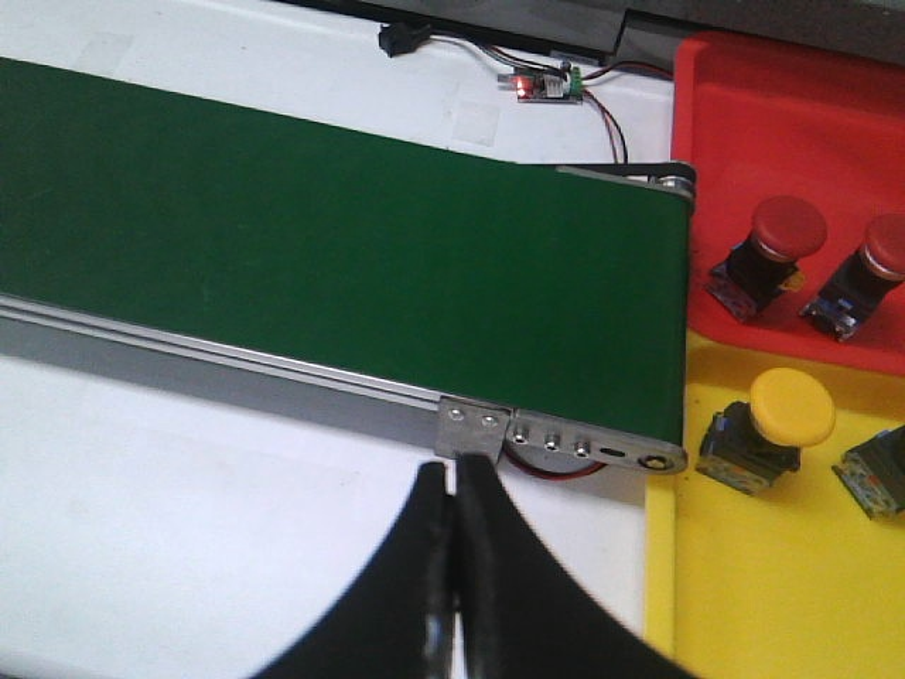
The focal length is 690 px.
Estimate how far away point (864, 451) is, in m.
0.360
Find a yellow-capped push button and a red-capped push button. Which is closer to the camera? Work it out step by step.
Yellow-capped push button: at (793, 410), depth ≈ 31.5 cm
Red-capped push button: at (786, 225), depth ≈ 36.6 cm
Depths: 31.5 < 36.6
Answer: yellow-capped push button
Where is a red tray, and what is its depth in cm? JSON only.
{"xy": [778, 119], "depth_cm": 51.4}
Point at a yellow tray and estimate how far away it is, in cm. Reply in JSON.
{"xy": [774, 583], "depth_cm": 34.8}
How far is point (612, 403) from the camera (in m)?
0.318
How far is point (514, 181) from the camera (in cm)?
38.3
